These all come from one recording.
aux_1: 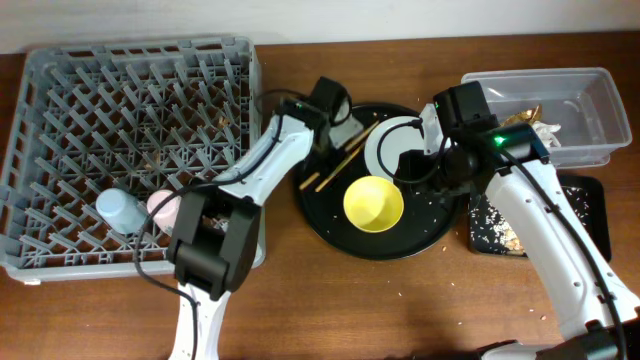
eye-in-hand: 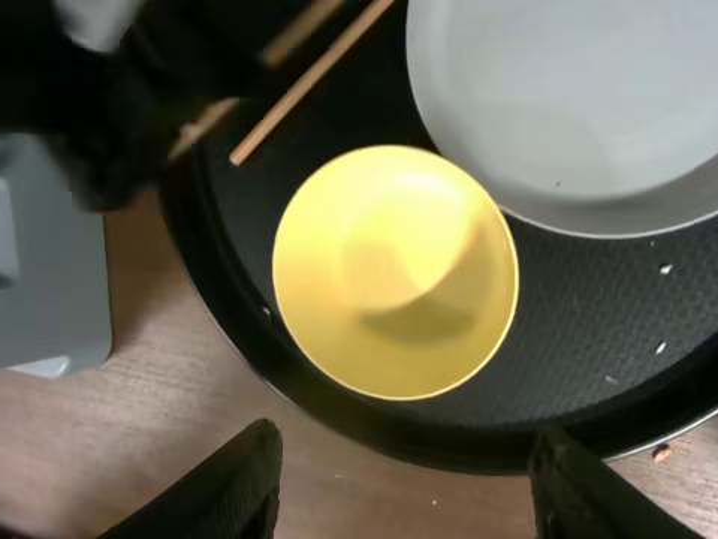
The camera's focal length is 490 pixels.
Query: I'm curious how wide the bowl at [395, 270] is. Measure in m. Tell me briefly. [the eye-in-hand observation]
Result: The estimated width of the bowl at [395, 270] is 0.127 m.
